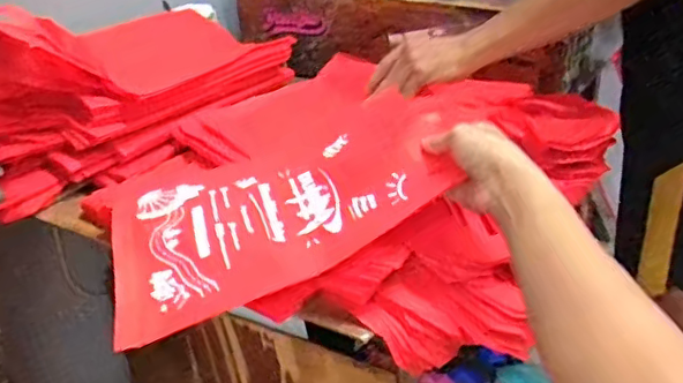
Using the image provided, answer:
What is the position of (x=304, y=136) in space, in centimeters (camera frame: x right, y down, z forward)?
(-4.7, -6.8, 82.9)

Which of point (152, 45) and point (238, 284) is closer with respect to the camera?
point (238, 284)

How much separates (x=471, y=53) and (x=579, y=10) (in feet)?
0.50

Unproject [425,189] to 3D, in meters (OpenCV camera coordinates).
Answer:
(0.077, -0.002, 0.614)

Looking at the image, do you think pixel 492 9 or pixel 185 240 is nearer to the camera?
pixel 185 240

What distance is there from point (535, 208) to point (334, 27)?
0.76 metres

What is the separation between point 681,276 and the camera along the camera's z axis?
1.20m

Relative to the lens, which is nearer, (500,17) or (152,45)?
(500,17)

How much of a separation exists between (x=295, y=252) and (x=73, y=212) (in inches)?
14.54

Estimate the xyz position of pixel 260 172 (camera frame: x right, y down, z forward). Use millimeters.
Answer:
(-97, -23, 789)

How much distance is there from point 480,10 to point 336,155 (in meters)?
0.40

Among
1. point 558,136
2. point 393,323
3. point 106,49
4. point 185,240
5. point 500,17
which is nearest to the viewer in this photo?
point 393,323

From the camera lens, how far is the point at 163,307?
616 millimetres

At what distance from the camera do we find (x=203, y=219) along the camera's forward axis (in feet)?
2.30

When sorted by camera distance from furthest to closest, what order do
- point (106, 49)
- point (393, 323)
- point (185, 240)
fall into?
point (106, 49)
point (185, 240)
point (393, 323)

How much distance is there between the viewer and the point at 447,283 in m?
0.62

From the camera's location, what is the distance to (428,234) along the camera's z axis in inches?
24.22

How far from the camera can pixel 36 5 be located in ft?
6.30

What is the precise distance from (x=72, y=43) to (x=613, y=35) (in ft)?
3.29

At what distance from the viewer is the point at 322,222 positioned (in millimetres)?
658

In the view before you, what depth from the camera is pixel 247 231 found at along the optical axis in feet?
2.21

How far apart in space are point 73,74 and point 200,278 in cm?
39.0

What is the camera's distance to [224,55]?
1247 mm
